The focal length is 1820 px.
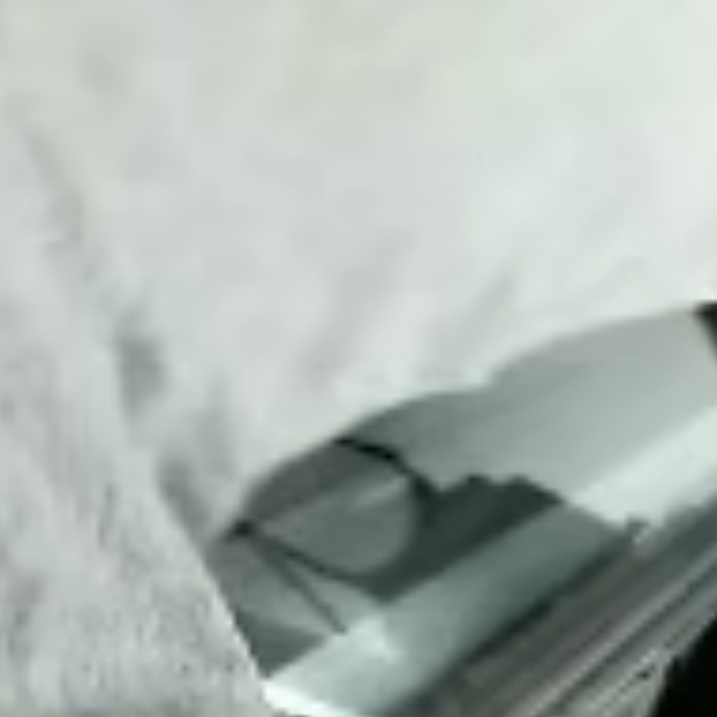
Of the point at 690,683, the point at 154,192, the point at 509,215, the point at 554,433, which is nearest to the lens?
the point at 154,192

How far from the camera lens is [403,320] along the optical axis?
331 millimetres

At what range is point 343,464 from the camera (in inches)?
15.17

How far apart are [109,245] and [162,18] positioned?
0.098 feet

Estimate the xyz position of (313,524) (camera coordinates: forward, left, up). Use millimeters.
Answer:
(383, 10, -35)

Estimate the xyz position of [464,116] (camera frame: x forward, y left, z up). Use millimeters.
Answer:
(315, -18, 41)

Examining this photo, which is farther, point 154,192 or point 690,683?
point 690,683

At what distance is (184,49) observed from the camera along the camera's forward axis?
0.232 metres

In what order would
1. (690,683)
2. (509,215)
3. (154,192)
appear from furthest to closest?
(690,683) > (509,215) > (154,192)

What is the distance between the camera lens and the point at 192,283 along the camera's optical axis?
260 millimetres

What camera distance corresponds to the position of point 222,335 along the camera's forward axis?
276mm

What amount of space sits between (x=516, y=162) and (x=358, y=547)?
106mm

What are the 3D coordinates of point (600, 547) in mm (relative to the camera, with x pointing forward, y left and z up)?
(597, -79, -62)

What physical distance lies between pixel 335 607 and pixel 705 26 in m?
0.151

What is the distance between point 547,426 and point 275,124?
0.808ft

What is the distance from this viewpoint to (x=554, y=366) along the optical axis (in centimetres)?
47.6

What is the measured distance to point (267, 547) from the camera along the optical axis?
0.367 metres

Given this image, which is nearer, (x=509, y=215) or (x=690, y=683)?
(x=509, y=215)

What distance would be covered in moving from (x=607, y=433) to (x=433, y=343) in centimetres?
20.6

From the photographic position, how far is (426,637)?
47.9cm

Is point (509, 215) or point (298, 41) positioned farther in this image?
point (509, 215)

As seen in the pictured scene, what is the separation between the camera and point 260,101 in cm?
25.4

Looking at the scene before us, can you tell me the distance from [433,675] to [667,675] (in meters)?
0.205
